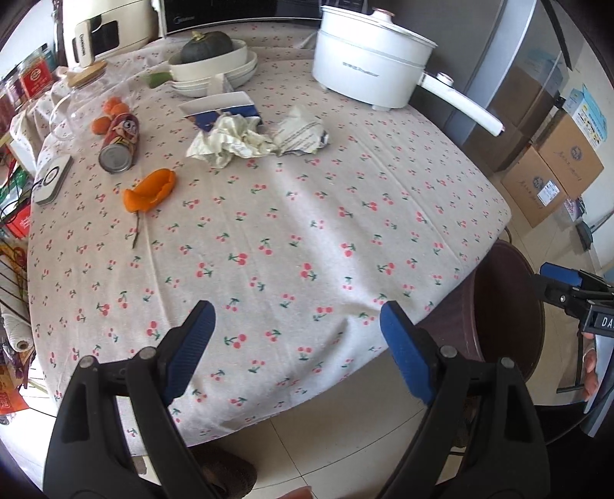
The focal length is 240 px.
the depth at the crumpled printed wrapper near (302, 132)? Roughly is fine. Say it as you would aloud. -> Two hundred sixty-nine millimetres.
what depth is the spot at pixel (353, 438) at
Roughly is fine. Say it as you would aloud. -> Three hundred seventy-four millimetres.
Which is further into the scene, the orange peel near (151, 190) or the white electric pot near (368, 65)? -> The white electric pot.
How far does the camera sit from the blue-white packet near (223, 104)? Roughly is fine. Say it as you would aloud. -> Two hundred thirty-three millimetres.
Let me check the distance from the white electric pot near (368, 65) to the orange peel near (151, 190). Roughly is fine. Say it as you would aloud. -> Three hundred seventy-six millimetres.
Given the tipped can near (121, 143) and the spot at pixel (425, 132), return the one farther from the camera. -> The spot at pixel (425, 132).
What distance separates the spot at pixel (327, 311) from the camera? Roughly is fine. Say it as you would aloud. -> One hundred ninety-eight millimetres.
